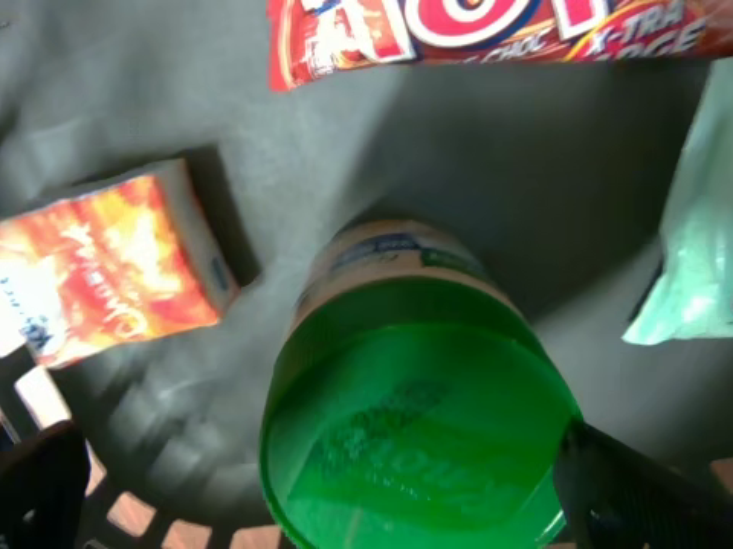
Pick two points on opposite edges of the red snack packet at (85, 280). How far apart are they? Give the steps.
Real span ≈ 6.9 cm
Edge pixels: (13, 311), (207, 228)
Span in the image = √((207 − 13)² + (311 − 228)²) = 211 px
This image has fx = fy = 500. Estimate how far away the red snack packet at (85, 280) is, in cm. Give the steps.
Distance from the camera = focal length × real span / span in the image = 500 × 6.9 / 211 = 16.4 cm
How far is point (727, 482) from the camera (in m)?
0.158
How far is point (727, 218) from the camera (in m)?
0.135
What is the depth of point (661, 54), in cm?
13.0
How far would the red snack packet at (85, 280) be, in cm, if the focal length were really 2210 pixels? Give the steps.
Distance from the camera = focal length × real span / span in the image = 2210 × 6.9 / 211 = 72.3 cm
